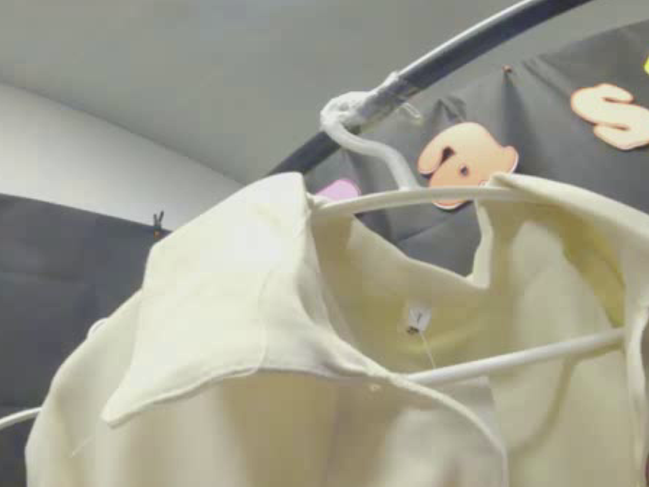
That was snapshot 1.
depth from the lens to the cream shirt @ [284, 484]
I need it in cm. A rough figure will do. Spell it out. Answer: Thirteen centimetres
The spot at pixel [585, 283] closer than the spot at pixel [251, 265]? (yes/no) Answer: No
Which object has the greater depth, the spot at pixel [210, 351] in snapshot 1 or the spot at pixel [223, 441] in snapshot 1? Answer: The spot at pixel [223, 441] in snapshot 1
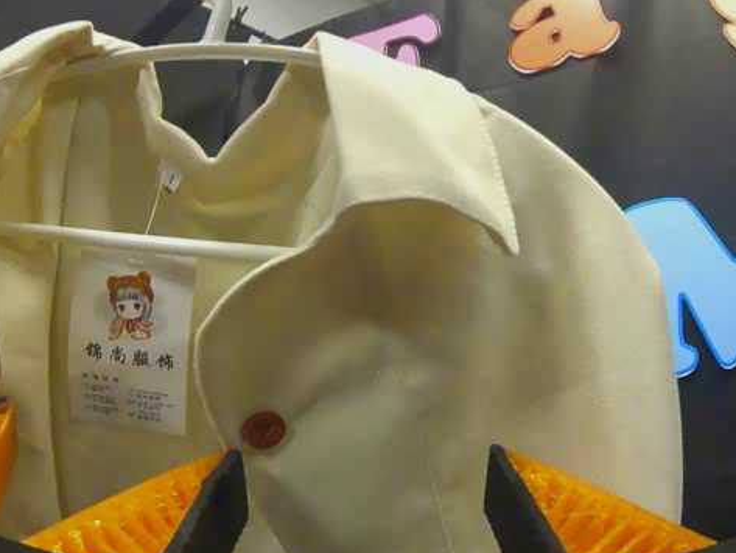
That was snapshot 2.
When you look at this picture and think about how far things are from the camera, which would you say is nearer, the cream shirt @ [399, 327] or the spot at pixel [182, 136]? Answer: The cream shirt @ [399, 327]
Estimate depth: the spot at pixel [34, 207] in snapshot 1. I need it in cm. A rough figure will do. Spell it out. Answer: One hundred twenty-one centimetres
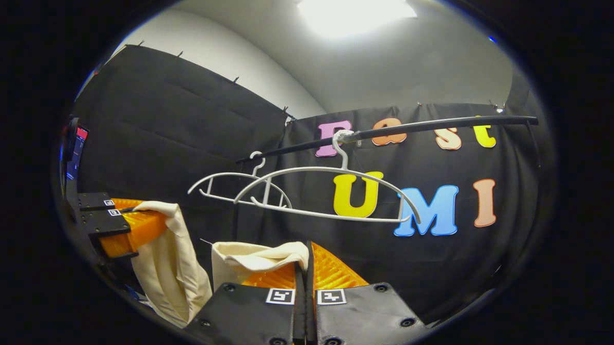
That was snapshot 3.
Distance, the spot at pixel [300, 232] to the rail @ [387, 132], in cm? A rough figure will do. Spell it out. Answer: Eighty-eight centimetres
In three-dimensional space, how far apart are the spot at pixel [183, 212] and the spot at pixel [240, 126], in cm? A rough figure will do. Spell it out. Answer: Seventy-six centimetres
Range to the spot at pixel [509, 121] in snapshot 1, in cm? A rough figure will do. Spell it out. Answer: One hundred five centimetres
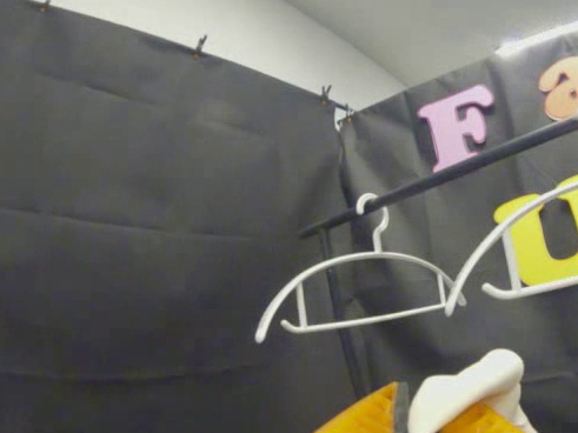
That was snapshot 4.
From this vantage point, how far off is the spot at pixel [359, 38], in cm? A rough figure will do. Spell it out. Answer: Two hundred sixty-three centimetres
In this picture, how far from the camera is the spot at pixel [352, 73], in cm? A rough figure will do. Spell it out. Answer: Two hundred forty-two centimetres
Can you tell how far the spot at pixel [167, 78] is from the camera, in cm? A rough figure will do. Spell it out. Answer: One hundred fourteen centimetres
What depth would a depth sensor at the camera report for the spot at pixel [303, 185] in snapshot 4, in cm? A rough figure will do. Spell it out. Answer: One hundred thirty centimetres
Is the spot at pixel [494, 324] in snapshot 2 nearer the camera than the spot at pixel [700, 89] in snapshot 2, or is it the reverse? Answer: The spot at pixel [494, 324] in snapshot 2
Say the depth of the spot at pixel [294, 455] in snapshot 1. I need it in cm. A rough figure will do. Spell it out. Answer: Thirteen centimetres
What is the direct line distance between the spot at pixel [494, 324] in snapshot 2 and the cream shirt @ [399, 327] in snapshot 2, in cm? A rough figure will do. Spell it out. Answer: Three centimetres
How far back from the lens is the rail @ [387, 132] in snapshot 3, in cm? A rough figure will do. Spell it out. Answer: Twenty-seven centimetres
